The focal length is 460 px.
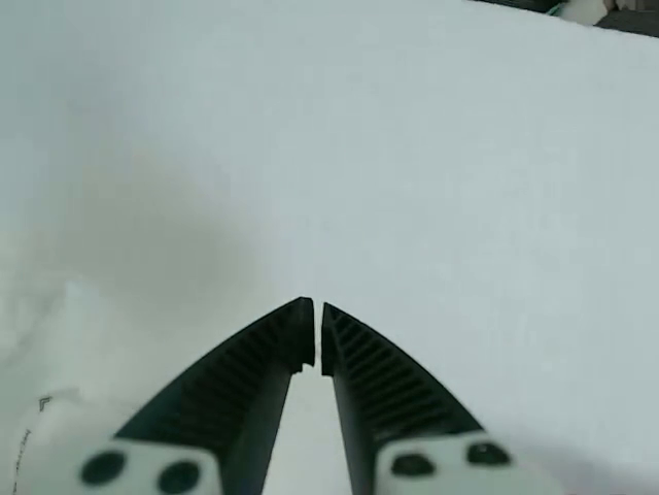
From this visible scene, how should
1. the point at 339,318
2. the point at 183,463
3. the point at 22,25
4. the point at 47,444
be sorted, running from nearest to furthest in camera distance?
the point at 183,463 → the point at 339,318 → the point at 47,444 → the point at 22,25

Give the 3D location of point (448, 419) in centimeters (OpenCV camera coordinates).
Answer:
(2.0, 3.2, 8.7)

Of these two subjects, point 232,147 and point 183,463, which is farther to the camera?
point 232,147

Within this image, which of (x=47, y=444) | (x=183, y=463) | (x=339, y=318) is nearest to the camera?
(x=183, y=463)

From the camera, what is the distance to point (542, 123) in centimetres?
22.4

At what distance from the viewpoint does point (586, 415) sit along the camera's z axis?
0.196 meters

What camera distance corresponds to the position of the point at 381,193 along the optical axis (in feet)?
0.698

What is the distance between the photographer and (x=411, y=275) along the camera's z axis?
0.674 feet

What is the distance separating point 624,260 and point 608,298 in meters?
0.020

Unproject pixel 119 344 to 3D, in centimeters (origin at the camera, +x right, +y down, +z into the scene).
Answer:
(-9.1, 4.0, 19.3)

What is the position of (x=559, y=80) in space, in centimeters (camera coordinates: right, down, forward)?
(10.8, -8.2, 22.9)

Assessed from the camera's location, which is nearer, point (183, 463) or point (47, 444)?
point (183, 463)

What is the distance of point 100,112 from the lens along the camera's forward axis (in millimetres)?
214

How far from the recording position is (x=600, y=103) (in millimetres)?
227

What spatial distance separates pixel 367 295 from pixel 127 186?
11.7 centimetres

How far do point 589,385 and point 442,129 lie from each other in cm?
13.0

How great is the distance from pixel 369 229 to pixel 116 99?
0.131 m

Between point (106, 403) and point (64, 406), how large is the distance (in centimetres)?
1.6

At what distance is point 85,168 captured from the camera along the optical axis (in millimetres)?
208

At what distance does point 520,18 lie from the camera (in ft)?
0.773

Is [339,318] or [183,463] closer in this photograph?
[183,463]

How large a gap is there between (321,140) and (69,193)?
11.4cm

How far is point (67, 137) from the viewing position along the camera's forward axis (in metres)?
0.211
